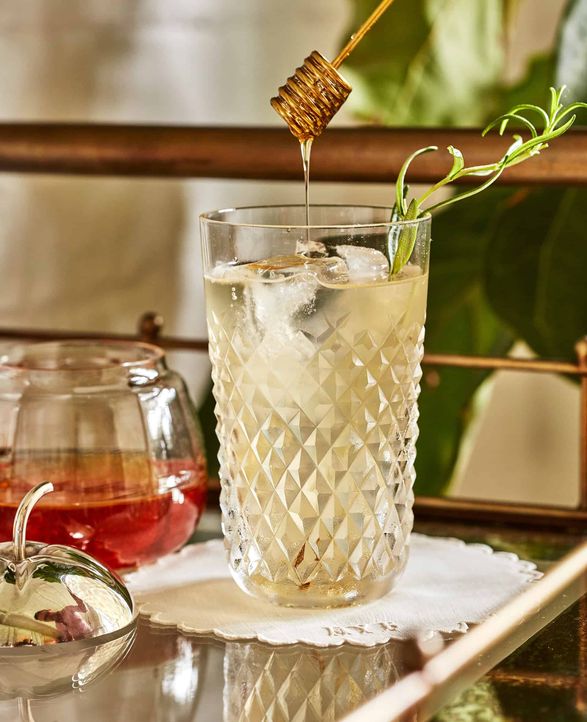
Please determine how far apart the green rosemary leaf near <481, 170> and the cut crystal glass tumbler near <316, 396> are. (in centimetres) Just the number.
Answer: 9.9
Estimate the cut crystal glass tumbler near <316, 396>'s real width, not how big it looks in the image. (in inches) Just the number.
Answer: 2.8
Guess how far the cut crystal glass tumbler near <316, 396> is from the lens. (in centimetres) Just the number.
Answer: 50.9
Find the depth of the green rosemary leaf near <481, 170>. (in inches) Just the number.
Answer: 20.4
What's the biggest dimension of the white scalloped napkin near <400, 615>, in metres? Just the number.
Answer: 0.147
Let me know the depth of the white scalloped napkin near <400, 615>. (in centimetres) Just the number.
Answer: 51.9
